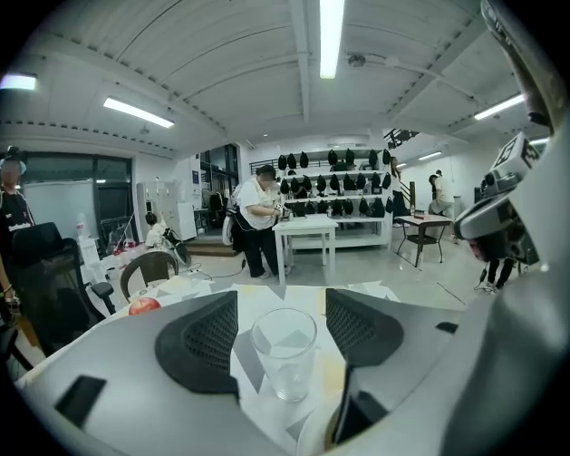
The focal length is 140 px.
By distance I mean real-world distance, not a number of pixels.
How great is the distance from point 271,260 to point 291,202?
3.557ft

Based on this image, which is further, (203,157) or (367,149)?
(203,157)

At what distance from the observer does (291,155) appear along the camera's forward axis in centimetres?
215.9

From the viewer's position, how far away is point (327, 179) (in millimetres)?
2372

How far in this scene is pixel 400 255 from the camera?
6.458ft

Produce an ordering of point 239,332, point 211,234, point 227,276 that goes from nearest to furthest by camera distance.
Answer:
point 239,332 → point 227,276 → point 211,234

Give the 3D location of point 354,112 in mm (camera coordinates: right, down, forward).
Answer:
(1556, -2548, 2285)

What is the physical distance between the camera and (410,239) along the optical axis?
172.1cm

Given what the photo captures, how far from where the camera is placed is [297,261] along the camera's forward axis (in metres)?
2.290

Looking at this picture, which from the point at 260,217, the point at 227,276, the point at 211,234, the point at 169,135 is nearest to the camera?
the point at 260,217

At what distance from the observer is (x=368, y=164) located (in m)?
2.203

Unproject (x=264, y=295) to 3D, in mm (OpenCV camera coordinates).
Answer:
(-55, 179, 341)

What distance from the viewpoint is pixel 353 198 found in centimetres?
219.6

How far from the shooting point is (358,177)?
2090 mm

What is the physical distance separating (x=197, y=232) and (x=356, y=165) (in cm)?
458.4

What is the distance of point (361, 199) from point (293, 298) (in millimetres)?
2363

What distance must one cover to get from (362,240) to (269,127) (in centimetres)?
314.5

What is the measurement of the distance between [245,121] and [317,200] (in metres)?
2.419

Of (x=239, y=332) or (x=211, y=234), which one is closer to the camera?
(x=239, y=332)

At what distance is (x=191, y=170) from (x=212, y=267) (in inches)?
144.86

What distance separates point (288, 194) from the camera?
2392mm

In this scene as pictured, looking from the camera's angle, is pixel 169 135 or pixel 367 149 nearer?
pixel 367 149

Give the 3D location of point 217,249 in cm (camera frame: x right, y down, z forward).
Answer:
(-149.2, 49.0, 284.8)
